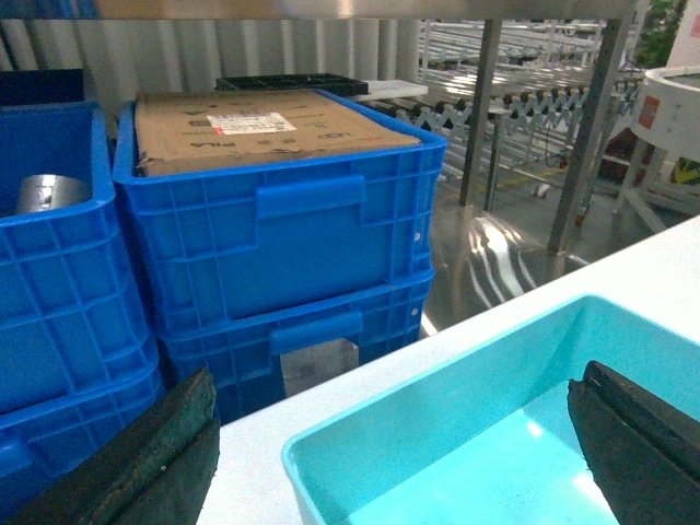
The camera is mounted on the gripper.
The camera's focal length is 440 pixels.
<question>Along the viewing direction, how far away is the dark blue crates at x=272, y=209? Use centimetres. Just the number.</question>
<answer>39</answer>
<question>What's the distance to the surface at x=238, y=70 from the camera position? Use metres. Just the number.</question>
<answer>1.77</answer>
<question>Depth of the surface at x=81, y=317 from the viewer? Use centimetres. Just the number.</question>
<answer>34</answer>
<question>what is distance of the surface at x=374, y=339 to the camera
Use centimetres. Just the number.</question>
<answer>54</answer>
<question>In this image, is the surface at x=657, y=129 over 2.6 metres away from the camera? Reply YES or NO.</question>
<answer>NO.</answer>
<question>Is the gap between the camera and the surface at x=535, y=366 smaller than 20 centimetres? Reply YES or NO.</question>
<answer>NO.</answer>
